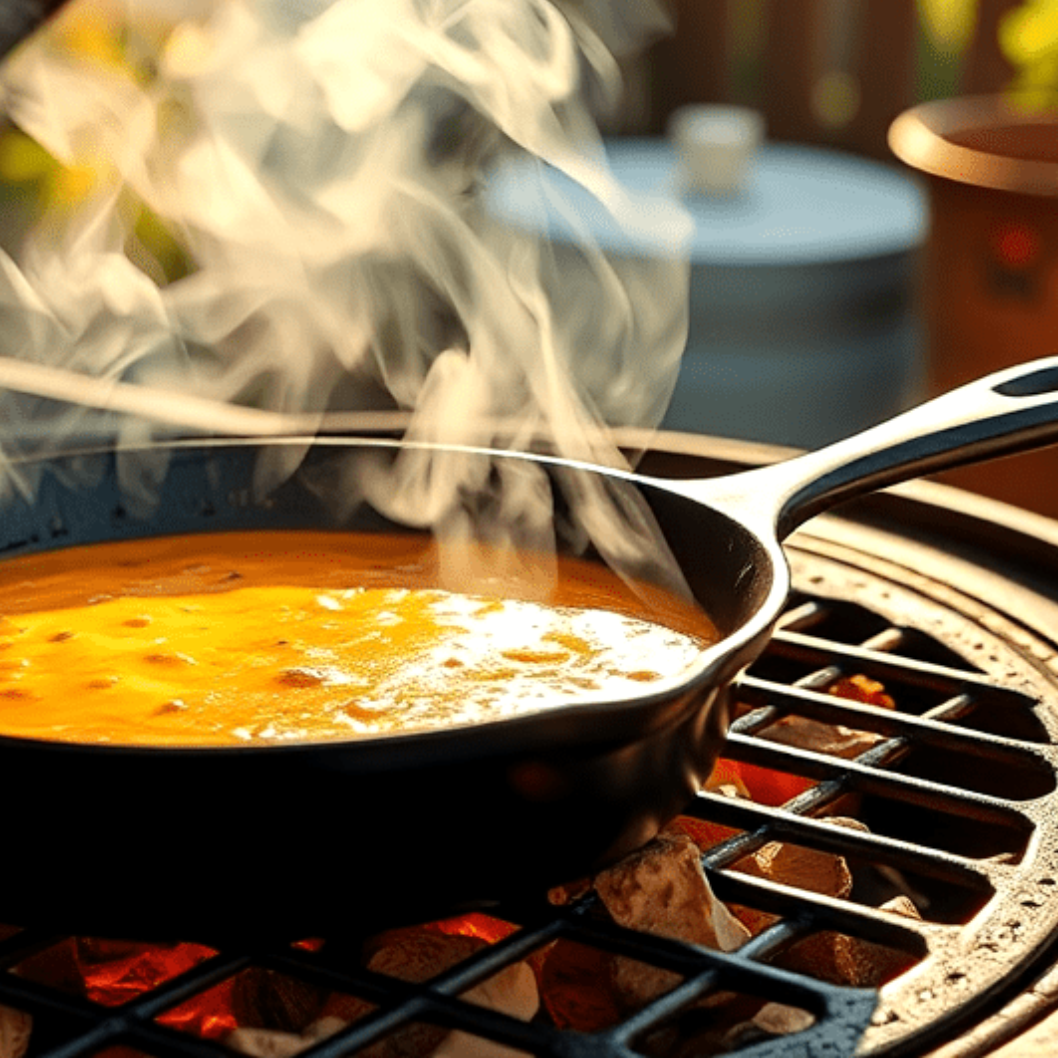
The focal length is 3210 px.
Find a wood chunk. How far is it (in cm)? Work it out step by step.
Position in the image: (664, 909)
Endpoints: (654, 999), (670, 833)
Size in the image = √((670 - 654)² + (999 - 833)²) = 167 px
Real size ≈ 4.6 cm
Depth = focal length · real size / size in the image = 3210 · 4.6 / 167 = 88.4 cm
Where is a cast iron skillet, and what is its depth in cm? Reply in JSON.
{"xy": [271, 797], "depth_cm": 80.5}
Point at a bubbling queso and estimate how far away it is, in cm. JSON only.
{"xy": [244, 646], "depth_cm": 98.5}
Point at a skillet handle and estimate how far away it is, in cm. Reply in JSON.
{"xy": [935, 437], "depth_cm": 98.2}
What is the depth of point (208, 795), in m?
0.805
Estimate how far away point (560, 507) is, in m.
1.052
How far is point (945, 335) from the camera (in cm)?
210.8
